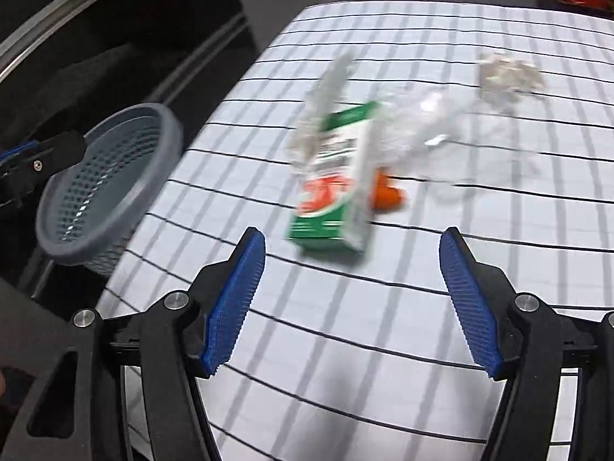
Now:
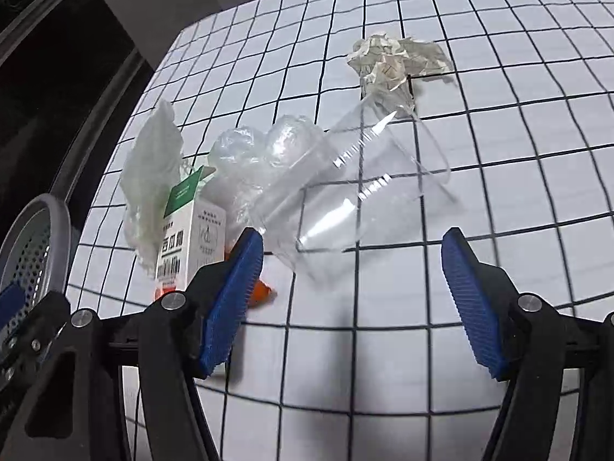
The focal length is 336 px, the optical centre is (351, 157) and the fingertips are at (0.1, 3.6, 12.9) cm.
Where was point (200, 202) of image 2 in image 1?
[371, 122]
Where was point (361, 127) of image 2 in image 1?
[478, 113]
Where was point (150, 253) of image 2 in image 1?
[306, 154]
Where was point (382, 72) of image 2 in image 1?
[498, 79]
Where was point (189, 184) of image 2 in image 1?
[359, 111]
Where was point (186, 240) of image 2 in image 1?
[361, 144]
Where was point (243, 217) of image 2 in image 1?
[394, 145]
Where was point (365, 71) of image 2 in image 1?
[487, 74]
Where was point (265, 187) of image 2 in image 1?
[413, 129]
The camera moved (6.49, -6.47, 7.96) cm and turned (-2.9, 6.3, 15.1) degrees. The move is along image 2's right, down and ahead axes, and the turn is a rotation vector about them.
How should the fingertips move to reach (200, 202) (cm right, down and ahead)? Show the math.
Match in image 1: (371, 122)
Lens distortion: too large to triangulate
Estimated depth ≈ 17.8 cm
Right of the camera ≈ -8.7 cm
Down from the camera ≈ 2.6 cm
Offset = (right, down, depth) − fingertips = (-8.7, 2.6, 17.8) − (0.1, 3.6, 12.9) = (-8.8, -1.0, 4.9) cm
Between the fingers? no
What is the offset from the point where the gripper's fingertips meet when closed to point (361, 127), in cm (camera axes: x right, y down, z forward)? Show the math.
Match in image 1: (478, 113)
Lens distortion: too large to triangulate
Estimated depth ≈ 24.7 cm
Right of the camera = (x − centre x) × depth / focal length = (361 − 351) × 24.7 / 336 = 0.7 cm
Down from the camera = (y − centre y) × depth / focal length = (127 − 157) × 24.7 / 336 = -2.2 cm
Offset = (right, down, depth) − fingertips = (0.7, -2.2, 24.7) − (0.1, 3.6, 12.9) = (0.6, -5.8, 11.8) cm
Between the fingers? no
